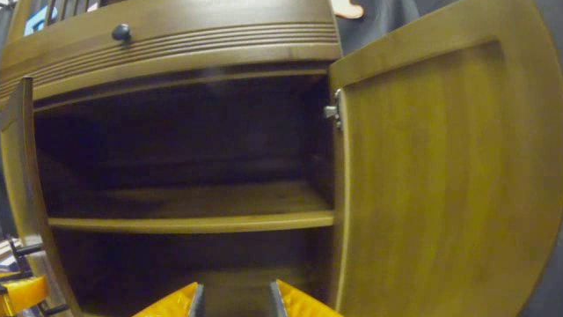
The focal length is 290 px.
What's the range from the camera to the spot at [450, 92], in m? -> 0.158 m
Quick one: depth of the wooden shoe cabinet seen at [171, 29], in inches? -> 12.3 in
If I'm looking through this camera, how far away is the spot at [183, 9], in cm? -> 31.4 cm
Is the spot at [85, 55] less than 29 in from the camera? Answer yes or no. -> Yes
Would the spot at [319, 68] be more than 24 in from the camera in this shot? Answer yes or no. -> No
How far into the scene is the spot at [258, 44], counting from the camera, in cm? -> 32.3 cm
